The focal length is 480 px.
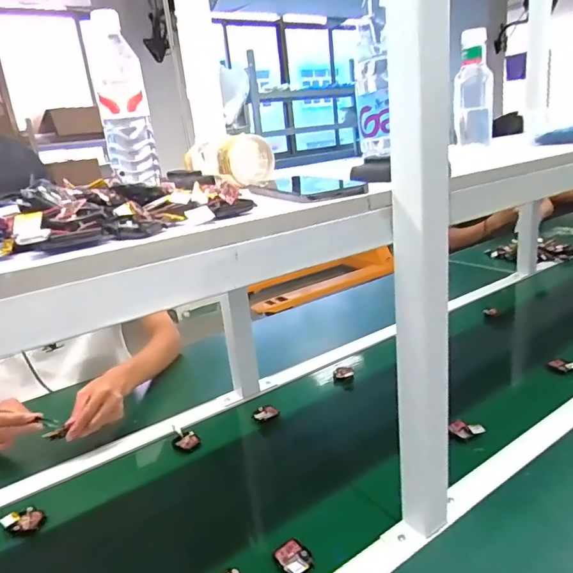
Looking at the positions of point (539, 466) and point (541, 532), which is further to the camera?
point (539, 466)

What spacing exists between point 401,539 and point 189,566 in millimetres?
374

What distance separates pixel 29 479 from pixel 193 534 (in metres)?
0.267

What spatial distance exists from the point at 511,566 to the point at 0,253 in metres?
0.573

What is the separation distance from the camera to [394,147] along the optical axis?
46.5cm

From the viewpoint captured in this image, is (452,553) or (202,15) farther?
(202,15)

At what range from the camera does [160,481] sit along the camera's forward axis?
776mm

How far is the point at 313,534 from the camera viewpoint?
66.3cm

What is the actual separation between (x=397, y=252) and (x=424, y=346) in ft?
0.337

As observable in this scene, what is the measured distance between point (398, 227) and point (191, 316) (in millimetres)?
2431

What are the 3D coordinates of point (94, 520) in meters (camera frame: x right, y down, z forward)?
(-0.290, 0.355, 0.728)

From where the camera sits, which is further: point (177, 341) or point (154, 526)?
point (177, 341)

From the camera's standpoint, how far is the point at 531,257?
1.301 metres

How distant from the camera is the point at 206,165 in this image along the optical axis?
65.4cm

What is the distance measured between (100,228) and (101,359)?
79.9 centimetres

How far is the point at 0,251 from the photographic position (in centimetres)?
33.8

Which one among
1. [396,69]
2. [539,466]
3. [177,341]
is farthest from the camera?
[177,341]

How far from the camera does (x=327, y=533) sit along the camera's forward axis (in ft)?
2.122

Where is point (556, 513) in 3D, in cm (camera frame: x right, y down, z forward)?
(32.1, 27.0, 57.1)

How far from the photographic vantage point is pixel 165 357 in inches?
41.12

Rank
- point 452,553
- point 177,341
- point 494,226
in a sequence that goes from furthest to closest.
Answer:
point 494,226
point 177,341
point 452,553

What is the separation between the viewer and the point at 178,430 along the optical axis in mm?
803

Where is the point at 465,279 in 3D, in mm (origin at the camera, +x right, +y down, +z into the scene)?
(568, -21, 1527)
